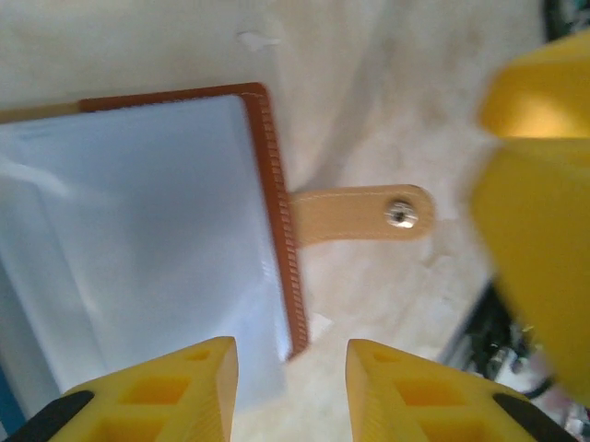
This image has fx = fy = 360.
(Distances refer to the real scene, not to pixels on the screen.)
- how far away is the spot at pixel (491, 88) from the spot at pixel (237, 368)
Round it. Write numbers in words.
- nine centimetres
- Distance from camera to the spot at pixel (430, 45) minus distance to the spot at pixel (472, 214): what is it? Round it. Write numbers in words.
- thirteen centimetres
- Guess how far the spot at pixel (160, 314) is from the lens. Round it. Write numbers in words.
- ten centimetres
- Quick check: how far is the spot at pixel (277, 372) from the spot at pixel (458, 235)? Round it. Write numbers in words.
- sixteen centimetres
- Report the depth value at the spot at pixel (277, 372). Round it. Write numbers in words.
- fourteen centimetres
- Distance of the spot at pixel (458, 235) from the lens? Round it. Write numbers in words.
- twenty-four centimetres
